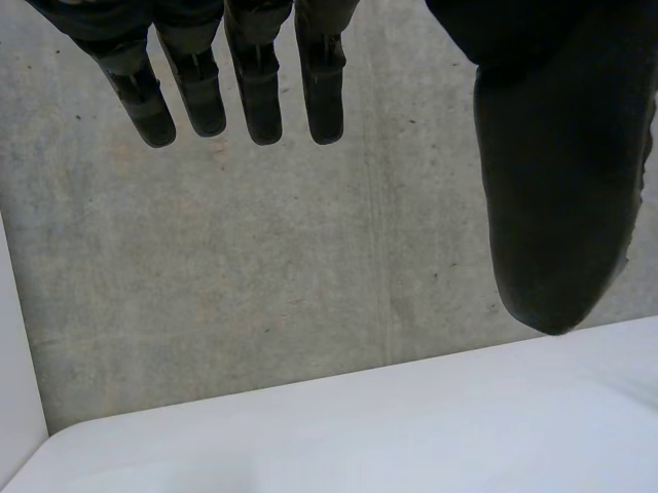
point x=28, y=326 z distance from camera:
61.3 centimetres
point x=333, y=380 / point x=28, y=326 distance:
48.8 centimetres
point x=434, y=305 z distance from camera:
73.8 centimetres
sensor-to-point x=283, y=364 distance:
69.6 centimetres
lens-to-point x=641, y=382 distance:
59.9 centimetres
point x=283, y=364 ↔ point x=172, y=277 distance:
23.6 centimetres
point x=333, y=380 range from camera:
69.4 centimetres
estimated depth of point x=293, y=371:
70.1 centimetres
